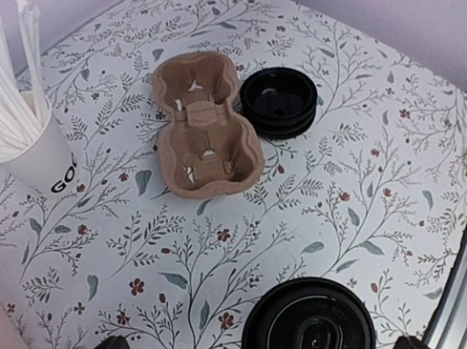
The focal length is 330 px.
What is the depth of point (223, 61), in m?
0.392
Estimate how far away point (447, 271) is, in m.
0.329
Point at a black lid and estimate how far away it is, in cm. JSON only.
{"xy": [308, 338], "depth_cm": 17.9}
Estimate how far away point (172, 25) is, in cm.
49.1
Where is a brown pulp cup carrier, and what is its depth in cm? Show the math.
Location: (209, 148)
Endpoints: (161, 132), (243, 117)
Span in pixels = √((243 − 161)² + (132 − 117)²) = 83 px
Physical span ≈ 9.1 cm
Depth = focal length × physical span ÷ span in pixels = 330 × 9.1 ÷ 83 = 36.2 cm
